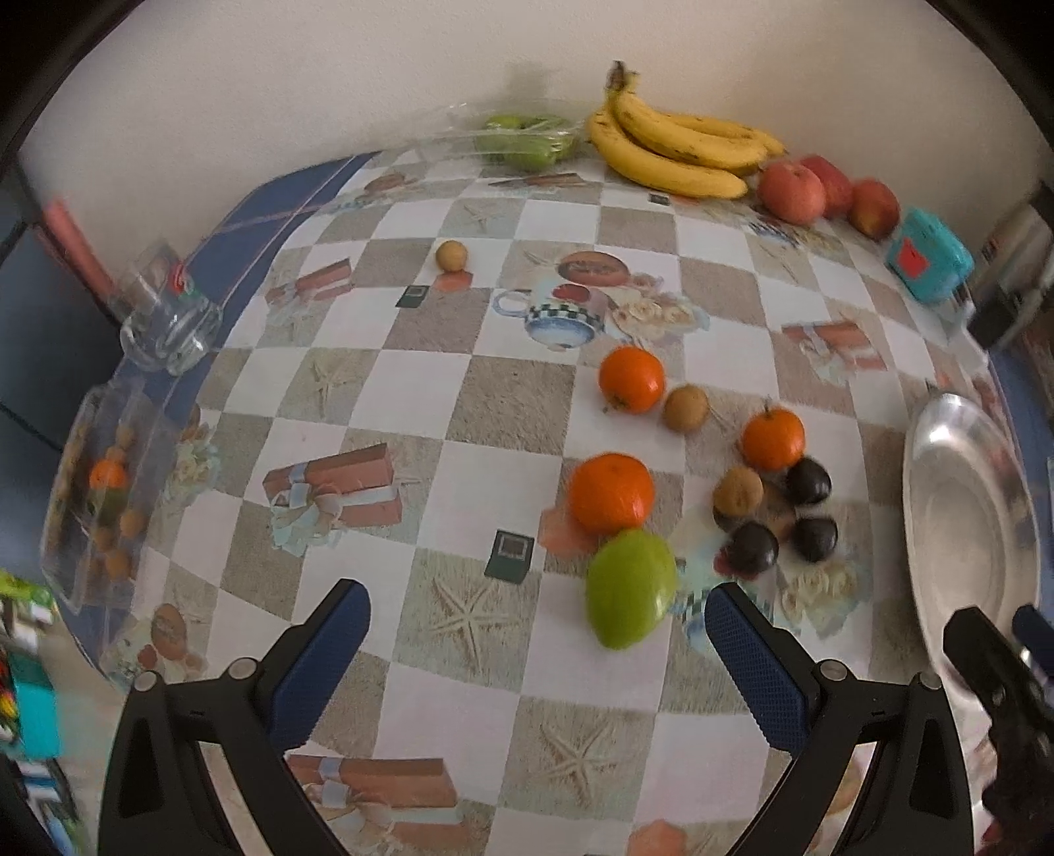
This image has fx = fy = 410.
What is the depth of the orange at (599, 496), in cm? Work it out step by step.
True span: about 4.0 cm
Endpoints: (568, 506), (653, 480)
Span in the image = sqrt((653 - 568)^2 + (506 - 480)^2) = 89 px
Distance from the camera = focal length * true span / span in the image = 410 * 4.0 / 89 = 18.4 cm
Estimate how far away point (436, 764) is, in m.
0.15
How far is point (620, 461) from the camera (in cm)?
17.8
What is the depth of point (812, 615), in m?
0.17
